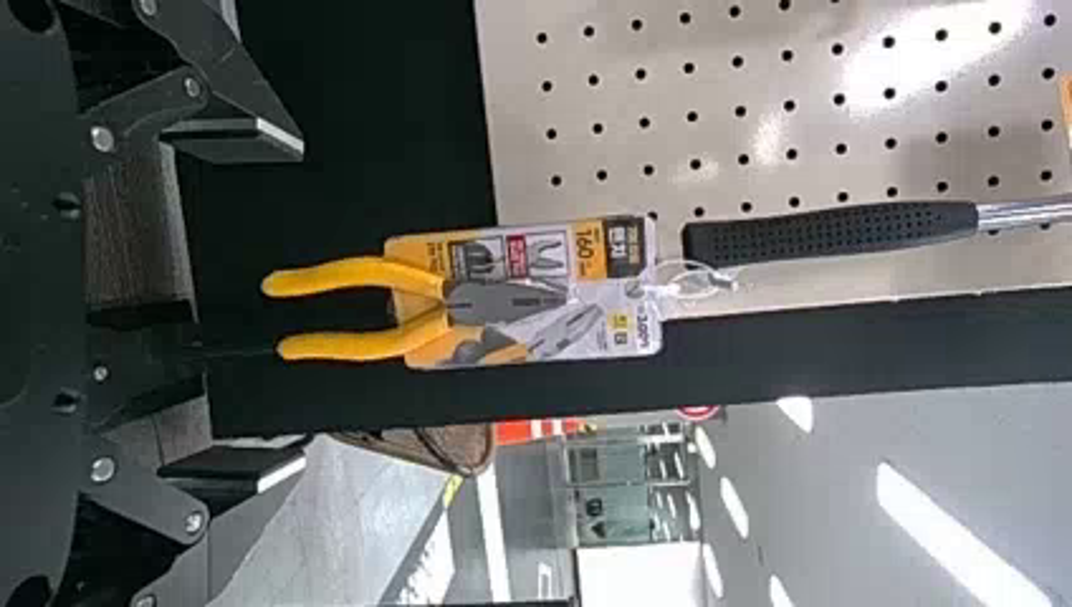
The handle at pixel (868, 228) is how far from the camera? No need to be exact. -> About 26 centimetres.
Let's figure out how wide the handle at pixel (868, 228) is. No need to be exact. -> That'd be about 2 centimetres.
